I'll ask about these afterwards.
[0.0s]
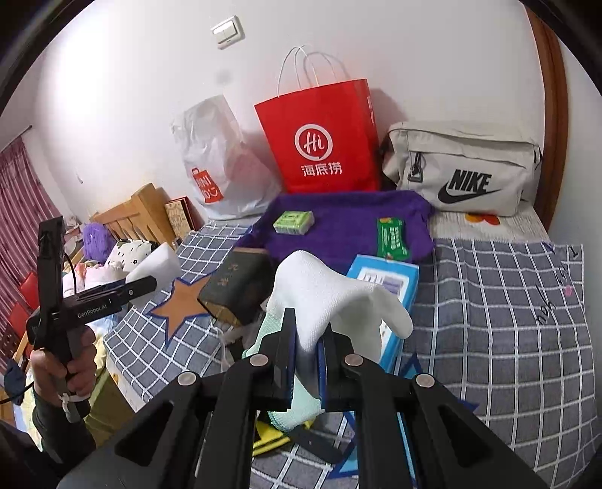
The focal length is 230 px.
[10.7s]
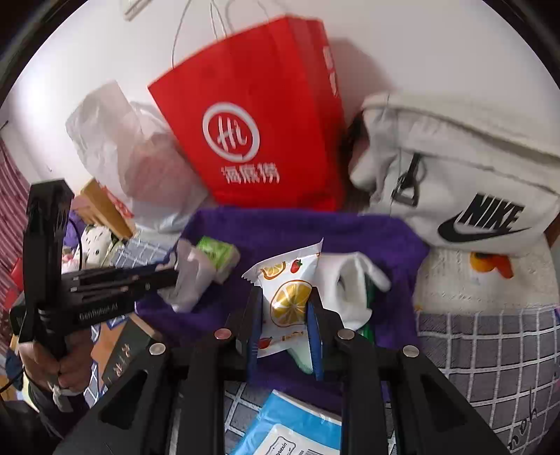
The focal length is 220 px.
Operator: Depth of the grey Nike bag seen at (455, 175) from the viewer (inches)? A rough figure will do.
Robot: 6 inches or so.
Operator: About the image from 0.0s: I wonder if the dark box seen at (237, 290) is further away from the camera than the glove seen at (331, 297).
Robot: yes
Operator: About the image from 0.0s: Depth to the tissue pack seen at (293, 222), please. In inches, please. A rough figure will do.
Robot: Somewhere near 18 inches.
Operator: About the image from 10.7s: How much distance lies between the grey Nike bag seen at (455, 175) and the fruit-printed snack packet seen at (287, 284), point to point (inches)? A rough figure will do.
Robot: Approximately 8 inches.
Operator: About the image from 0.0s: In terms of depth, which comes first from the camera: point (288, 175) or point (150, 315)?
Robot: It's point (150, 315).
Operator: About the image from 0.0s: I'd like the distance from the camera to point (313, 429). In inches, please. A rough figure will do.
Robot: It's about 8 inches away.
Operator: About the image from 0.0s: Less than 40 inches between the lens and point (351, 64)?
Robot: yes
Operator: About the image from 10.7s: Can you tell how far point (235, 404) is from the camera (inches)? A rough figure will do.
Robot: Point (235, 404) sits about 7 inches away.
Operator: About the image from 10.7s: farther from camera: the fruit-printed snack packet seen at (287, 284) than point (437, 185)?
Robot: no
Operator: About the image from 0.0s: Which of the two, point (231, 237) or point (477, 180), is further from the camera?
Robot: The more distant is point (231, 237).
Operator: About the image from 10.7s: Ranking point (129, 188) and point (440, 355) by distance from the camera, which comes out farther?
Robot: The more distant is point (129, 188).
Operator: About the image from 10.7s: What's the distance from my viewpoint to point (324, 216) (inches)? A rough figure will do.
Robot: It's about 11 inches away.
